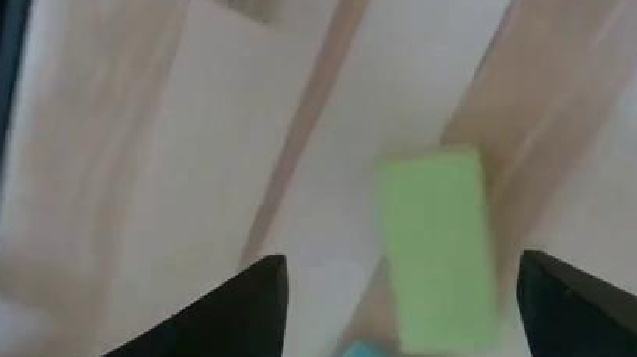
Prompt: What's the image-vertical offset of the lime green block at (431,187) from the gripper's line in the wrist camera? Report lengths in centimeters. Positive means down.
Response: -1.3

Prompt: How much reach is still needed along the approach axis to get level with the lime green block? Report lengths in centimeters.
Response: 2.2

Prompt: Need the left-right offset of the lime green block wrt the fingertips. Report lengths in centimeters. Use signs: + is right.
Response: +0.8

